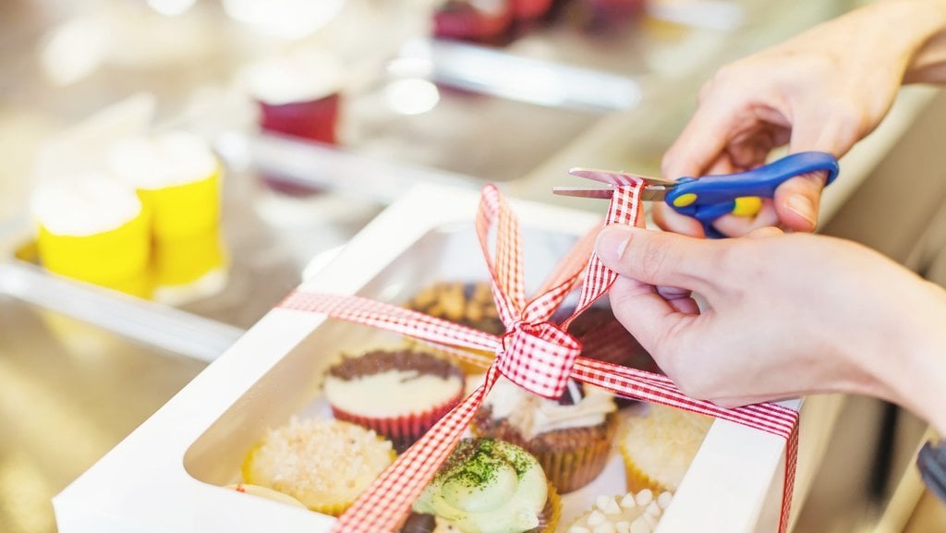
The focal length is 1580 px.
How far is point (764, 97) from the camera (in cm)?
87.5
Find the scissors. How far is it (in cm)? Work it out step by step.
Pixel: (711, 188)
Opposite edges: (552, 191), (836, 175)
Span in the image = sqrt((836 - 552)**2 + (191 - 175)**2) = 284 px
True span ~ 14.4 cm
Distance from the camera = focal length * true span / span in the image = 1580 * 14.4 / 284 = 80.1 cm
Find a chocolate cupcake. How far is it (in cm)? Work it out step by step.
Pixel: (553, 428)
Opposite edges: (479, 407), (610, 447)
Span in the image = sqrt((610 - 479)**2 + (447 - 407)**2) = 137 px
True span ~ 6.4 cm
Distance from the camera = focal length * true span / span in the image = 1580 * 6.4 / 137 = 73.8 cm
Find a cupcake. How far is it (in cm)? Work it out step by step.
Pixel: (318, 462)
Opposite edges: (244, 464), (394, 458)
Span in the image = sqrt((394 - 244)**2 + (464 - 458)**2) = 150 px
True span ~ 6.7 cm
Distance from the camera = focal length * true span / span in the image = 1580 * 6.7 / 150 = 70.6 cm
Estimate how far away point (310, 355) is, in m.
0.752
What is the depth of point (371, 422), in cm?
73.8
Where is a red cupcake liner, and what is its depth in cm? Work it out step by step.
Pixel: (401, 423)
Opposite edges: (336, 417), (459, 403)
Span in the image = sqrt((459 - 336)**2 + (417 - 403)**2) = 124 px
True span ~ 5.8 cm
Distance from the camera = focal length * true span / span in the image = 1580 * 5.8 / 124 = 73.9 cm
